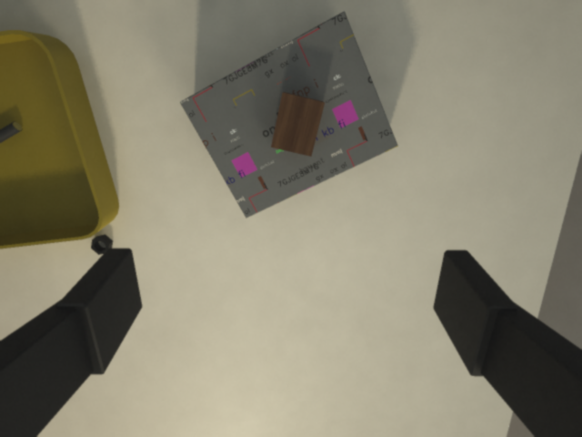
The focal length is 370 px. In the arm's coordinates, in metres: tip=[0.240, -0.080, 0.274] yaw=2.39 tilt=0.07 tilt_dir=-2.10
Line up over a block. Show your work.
Block: pixel (297, 124)
Going straight down, the gripper lands at: (292, 154)
Gap right in the image ≈ 0.005 m
Gap up in the image ≈ 0.029 m
Image right, in the arm's axes = (cos(yaw), sin(yaw)) = (cos(2.39), sin(2.39)) = (-0.731, 0.683)
Image up, in the arm's axes = (-sin(yaw), cos(yaw)) = (-0.683, -0.731)
Move = gap right × image right + gap up × image up = 0.005 × (-0.731, 0.683) + 0.029 × (-0.683, -0.731) = (-0.023, -0.018) m
Goal = tip + move = (0.240, -0.080) + (-0.023, -0.018) = (0.217, -0.098) m
Length of the move = √((-0.023)² + (-0.018)²) = 0.029 m
Lined up before moving (within 0.02 m)? 0.029 ≥ 0.02, so no
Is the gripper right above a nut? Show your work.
Nut: pixel (96, 245)
Going straight down, the gripper lands at: (292, 154)
Gap right in the image ≈ -0.222 m
Gap up in the image ≈ -0.114 m
Image right, in the arm's axes = (cos(yaw), sin(yaw)) = (cos(2.39), sin(2.39)) = (-0.731, 0.683)
Image up, in the arm's axes = (-sin(yaw), cos(yaw)) = (-0.683, -0.731)
Move = gap right × image right + gap up × image up = -0.222 × (-0.731, 0.683) + (-0.114) × (-0.683, -0.731) = (0.240, -0.068) m
Goal = tip + move = (0.240, -0.080) + (0.240, -0.068) = (0.480, -0.148) m
Length of the move = √(0.240² + (-0.068)²) = 0.249 m
Lined up (within 0.02 m)? 0.249 ≥ 0.02, so no
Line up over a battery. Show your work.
Battery: pixel (9, 131)
Going straight down, the gripper lands at: (292, 154)
Gap right in the image ≈ -0.284 m
Gap up in the image ≈ 0.014 m
Image right, in the arm's axes = (cos(yaw), sin(yaw)) = (cos(2.39), sin(2.39)) = (-0.731, 0.683)
Image up, in the arm's axes = (-sin(yaw), cos(yaw)) = (-0.683, -0.731)
Move = gap right × image right + gap up × image up = -0.284 × (-0.731, 0.683) + 0.014 × (-0.683, -0.731) = (0.198, -0.204) m
Goal = tip + move = (0.240, -0.080) + (0.198, -0.204) = (0.438, -0.284) m
Length of the move = √(0.198² + (-0.204)²) = 0.284 m
Lined up before moving (within 0.02 m)? 0.284 ≥ 0.02, so no
